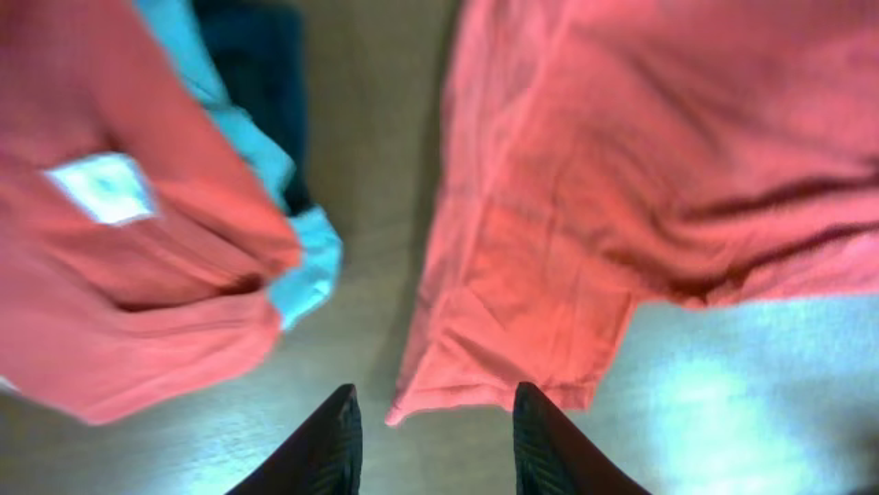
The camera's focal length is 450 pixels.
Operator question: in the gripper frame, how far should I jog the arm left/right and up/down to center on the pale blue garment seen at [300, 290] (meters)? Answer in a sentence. Move 0.098 m left and 0.091 m down.
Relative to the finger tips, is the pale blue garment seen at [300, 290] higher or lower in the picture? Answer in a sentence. The pale blue garment seen at [300, 290] is higher in the picture.
